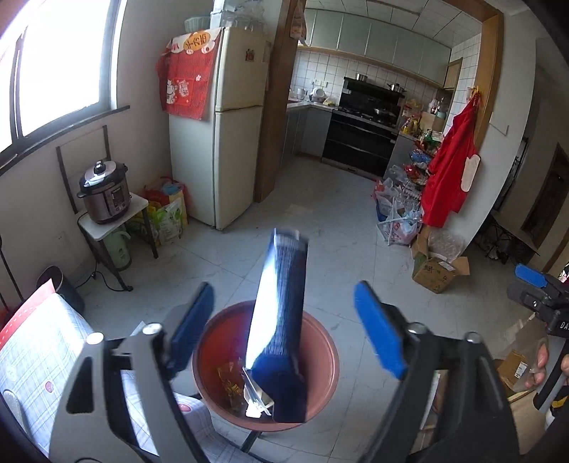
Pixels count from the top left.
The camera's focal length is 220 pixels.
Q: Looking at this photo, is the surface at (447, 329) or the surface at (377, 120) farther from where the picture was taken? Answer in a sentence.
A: The surface at (377, 120) sits farther back.
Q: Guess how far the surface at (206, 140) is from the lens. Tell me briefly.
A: 1.17 metres from the camera.
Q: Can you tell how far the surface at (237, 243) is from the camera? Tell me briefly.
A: Roughly 1.52 metres.
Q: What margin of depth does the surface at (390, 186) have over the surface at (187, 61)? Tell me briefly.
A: by 1.31 metres
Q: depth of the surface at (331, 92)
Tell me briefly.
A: 2.80 metres or so.
